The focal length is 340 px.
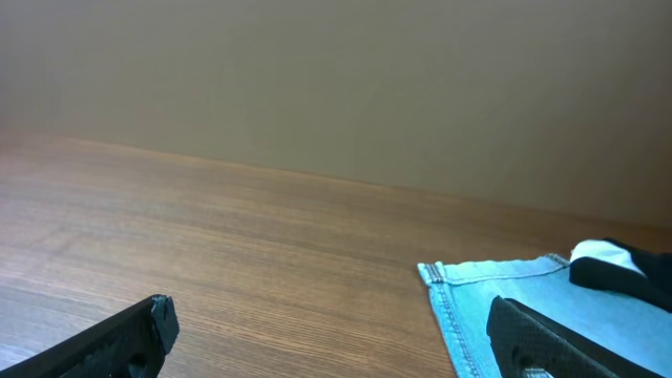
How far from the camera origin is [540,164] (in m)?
0.561

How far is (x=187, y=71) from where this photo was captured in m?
0.601

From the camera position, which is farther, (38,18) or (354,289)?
(38,18)

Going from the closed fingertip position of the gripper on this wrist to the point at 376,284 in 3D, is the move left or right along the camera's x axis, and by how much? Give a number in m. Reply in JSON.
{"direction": "right", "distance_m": 0.049}

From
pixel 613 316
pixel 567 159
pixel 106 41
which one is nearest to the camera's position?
pixel 613 316

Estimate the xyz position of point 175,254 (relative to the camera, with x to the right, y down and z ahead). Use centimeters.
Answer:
(-18.5, 7.9, 39.9)

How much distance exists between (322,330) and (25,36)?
76.2cm

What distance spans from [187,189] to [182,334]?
11.64 inches

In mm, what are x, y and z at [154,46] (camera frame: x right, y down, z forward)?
(-312, -247, 591)

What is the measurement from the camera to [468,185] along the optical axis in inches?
23.62

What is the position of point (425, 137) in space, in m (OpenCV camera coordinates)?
(0.157, -0.086, 0.576)

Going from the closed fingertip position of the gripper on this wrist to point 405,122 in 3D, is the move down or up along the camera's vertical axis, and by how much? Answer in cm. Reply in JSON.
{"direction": "up", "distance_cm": 14.4}

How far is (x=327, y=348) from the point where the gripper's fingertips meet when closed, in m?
0.235

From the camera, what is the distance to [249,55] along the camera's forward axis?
56.8 centimetres

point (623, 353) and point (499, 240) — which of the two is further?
point (499, 240)

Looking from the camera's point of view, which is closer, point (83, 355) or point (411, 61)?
point (83, 355)

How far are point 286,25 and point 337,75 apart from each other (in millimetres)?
111

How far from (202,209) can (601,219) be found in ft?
2.168

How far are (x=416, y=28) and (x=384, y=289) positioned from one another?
0.379m

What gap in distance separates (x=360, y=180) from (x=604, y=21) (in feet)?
1.381

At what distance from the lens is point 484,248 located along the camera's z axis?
1.552 feet

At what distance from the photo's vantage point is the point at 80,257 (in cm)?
37.9

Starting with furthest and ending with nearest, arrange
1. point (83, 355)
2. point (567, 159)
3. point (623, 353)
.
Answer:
point (567, 159)
point (623, 353)
point (83, 355)

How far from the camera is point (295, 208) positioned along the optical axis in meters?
0.526

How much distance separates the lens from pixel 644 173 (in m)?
0.539

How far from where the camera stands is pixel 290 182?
0.608 m

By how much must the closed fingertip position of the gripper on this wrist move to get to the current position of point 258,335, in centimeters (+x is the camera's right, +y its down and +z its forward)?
(-6.7, 10.0, 21.4)
